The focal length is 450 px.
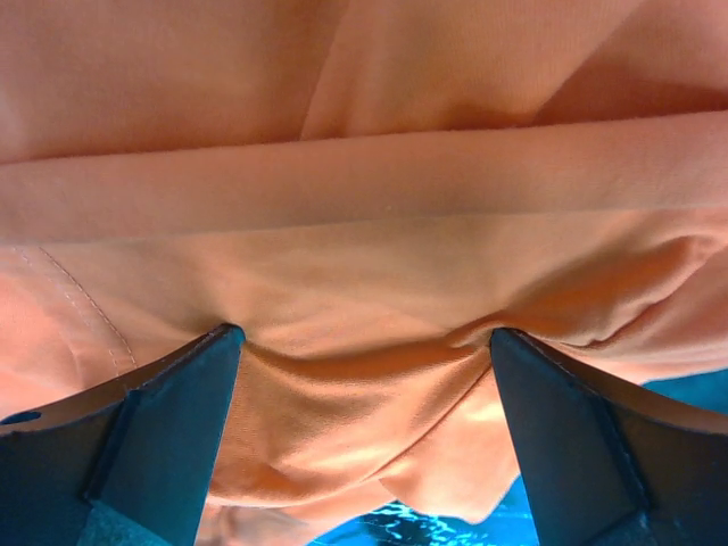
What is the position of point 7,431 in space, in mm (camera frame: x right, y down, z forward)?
(-53, 23, 65)

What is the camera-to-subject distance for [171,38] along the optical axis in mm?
88

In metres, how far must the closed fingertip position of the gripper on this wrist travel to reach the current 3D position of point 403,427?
0.048

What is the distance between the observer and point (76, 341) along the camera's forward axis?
0.143 meters

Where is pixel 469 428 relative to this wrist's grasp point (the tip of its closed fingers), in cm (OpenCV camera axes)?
(4.2, 4.0, 2.7)

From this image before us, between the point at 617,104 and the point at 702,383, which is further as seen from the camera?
the point at 702,383

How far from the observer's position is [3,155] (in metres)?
0.104

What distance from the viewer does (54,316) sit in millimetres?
137

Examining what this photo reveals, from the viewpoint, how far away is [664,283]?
0.407ft

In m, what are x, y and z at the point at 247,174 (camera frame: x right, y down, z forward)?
(-0.029, -0.024, 0.105)

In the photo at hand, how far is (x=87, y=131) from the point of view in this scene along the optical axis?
10.0cm

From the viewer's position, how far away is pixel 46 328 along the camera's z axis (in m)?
0.142

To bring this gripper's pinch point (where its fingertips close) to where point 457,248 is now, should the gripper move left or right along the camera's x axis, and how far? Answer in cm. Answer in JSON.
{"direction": "right", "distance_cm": 2.5}

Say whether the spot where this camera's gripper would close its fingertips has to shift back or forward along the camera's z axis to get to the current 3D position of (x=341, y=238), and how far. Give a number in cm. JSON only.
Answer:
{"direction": "back", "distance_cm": 3.5}

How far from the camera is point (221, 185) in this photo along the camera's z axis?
0.106 m

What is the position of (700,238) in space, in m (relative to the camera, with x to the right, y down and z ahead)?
(0.089, -0.011, 0.118)

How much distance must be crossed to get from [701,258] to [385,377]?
98 millimetres

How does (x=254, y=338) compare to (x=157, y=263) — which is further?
(x=254, y=338)

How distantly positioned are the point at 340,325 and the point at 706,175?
0.102 metres

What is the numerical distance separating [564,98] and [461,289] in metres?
0.055

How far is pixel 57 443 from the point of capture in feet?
0.210

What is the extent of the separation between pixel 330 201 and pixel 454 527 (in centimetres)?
32.1

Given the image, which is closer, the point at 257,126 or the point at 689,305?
the point at 257,126

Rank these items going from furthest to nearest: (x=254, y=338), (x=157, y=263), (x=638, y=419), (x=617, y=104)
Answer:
(x=254, y=338), (x=157, y=263), (x=617, y=104), (x=638, y=419)

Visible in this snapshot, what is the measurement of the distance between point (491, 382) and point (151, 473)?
0.111 meters

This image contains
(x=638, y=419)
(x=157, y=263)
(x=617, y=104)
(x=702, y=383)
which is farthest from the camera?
(x=702, y=383)

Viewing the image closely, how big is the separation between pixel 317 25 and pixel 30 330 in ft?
0.431
